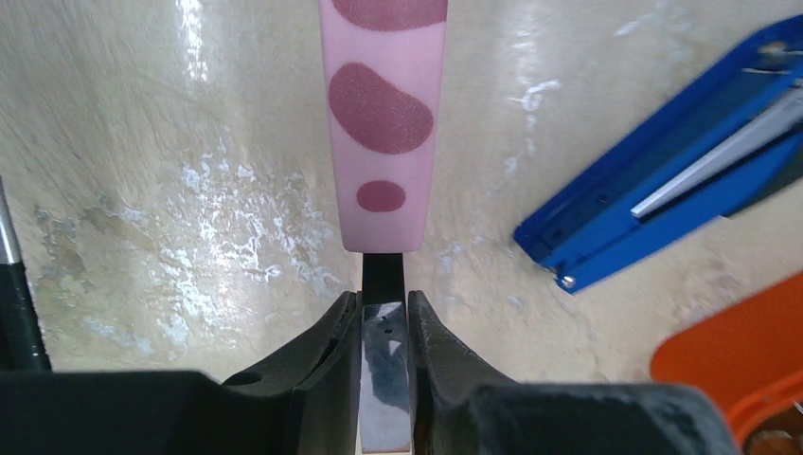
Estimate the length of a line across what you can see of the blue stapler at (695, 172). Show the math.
Real span ≈ 5.7 cm
Endpoints: (650, 117), (729, 214)
Apparent span = sqrt((729 - 650)^2 + (214 - 117)^2) = 125 px
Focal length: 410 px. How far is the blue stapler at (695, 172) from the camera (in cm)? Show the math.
Depth = focal length * real span / apparent span = 410 * 5.7 / 125 = 18.7 cm
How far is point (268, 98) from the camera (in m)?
0.174
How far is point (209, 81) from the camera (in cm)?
16.9
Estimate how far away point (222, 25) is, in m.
0.163
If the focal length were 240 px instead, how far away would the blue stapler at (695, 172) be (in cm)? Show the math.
Depth = focal length * real span / apparent span = 240 * 5.7 / 125 = 10.9 cm
